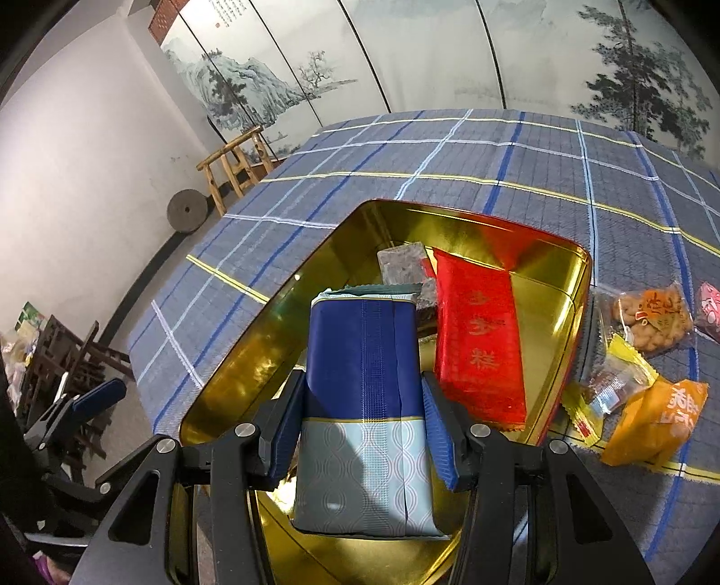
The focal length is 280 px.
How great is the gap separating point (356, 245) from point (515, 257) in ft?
0.402

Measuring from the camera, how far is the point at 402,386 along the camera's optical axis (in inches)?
4.35

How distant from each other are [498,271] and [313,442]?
15.2 cm

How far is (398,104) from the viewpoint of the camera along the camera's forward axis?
93.0 cm

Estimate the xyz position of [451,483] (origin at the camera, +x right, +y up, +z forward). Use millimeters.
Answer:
(26, -52, 65)

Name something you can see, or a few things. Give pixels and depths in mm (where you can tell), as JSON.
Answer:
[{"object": "grey-purple packet", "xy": [401, 263], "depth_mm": 189}, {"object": "orange bag", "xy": [657, 419]}, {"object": "clear cracker bag", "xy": [653, 315]}, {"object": "pink packet", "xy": [711, 311]}, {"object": "yellow-edged sachet", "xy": [612, 387]}, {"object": "red packet", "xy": [477, 342], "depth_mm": 136}]

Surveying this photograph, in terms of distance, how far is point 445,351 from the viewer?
0.435 ft

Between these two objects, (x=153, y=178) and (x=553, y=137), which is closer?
(x=553, y=137)

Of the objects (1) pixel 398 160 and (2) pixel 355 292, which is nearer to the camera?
(2) pixel 355 292

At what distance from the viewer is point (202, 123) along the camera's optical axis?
214.6 cm

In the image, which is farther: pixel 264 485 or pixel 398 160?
pixel 398 160

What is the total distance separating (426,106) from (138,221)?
2.832 metres

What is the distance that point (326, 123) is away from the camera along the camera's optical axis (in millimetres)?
1248

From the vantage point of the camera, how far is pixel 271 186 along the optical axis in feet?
1.558

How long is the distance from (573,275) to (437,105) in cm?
105.8

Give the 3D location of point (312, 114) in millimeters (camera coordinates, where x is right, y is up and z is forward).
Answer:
(-268, 1038, 1230)

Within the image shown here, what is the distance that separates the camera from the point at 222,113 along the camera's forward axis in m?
1.426

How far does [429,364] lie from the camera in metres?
0.169
